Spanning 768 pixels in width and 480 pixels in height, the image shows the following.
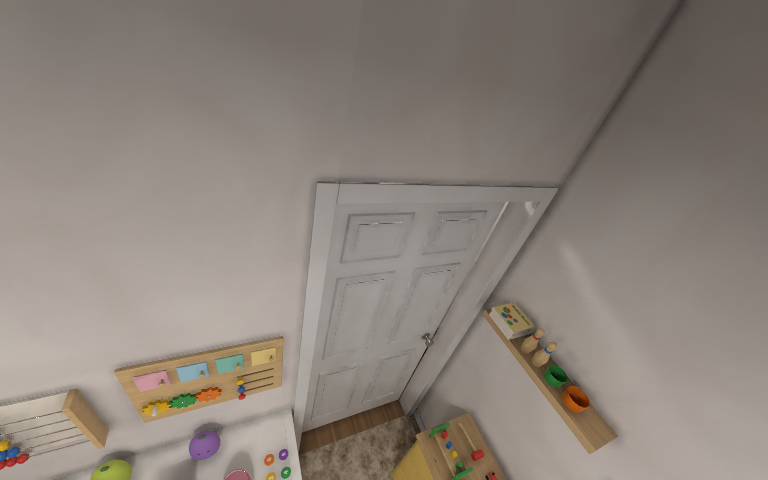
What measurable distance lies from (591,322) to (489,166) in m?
0.714

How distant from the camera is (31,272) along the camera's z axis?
0.619 m

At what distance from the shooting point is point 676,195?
2.803 ft

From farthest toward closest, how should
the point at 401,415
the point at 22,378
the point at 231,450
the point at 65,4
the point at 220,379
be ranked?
the point at 401,415 → the point at 231,450 → the point at 220,379 → the point at 22,378 → the point at 65,4

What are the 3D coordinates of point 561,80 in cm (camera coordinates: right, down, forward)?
(50.8, -45.6, 83.3)

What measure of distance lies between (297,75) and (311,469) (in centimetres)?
229.5

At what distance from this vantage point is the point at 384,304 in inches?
56.52

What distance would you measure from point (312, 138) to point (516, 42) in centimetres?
54.8

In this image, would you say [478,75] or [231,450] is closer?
[478,75]

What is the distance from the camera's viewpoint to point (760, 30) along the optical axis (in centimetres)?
70.0

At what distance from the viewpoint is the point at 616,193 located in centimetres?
99.0

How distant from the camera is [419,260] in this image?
4.328 ft

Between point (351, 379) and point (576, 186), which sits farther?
point (351, 379)

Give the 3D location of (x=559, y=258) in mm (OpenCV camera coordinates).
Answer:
(713, 75, 1184)

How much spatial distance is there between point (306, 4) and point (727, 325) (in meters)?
1.266

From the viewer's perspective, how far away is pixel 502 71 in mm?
744

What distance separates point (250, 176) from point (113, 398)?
3.025ft

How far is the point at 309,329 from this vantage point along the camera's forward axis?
1.097 metres

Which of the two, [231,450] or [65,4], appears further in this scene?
[231,450]

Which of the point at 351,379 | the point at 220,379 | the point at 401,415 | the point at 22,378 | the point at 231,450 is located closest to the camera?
the point at 22,378

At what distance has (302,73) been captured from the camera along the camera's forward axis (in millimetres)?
579

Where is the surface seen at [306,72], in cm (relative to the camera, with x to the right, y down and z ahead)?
(-15.5, -33.4, 58.1)

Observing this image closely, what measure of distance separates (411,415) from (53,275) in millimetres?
2348
